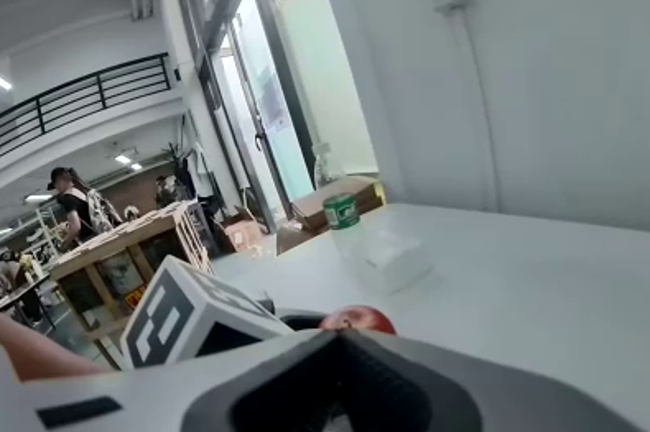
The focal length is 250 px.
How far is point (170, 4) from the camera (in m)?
2.85
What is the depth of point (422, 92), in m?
0.60
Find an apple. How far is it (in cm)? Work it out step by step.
Position in the image: (359, 321)
Opposite edges: (328, 316), (391, 321)
Size in pixels = sqrt((391 - 328)^2 + (321 - 316)^2) = 63 px
Physical size ≈ 5.7 cm
Depth = focal length * physical size / size in pixels = 250 * 5.7 / 63 = 22.6 cm
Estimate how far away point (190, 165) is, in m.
3.32
